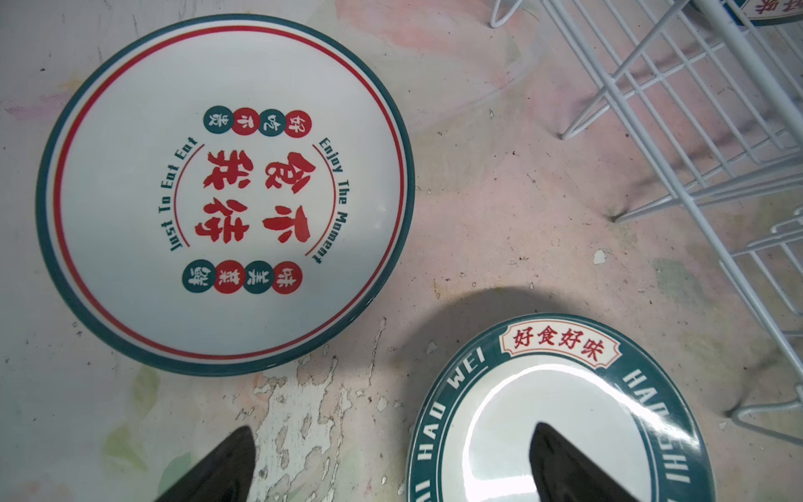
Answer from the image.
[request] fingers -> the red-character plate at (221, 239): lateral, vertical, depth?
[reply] Left 10 cm, up 3 cm and forward 10 cm.
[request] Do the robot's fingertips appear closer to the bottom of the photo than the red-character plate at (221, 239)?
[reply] Yes.
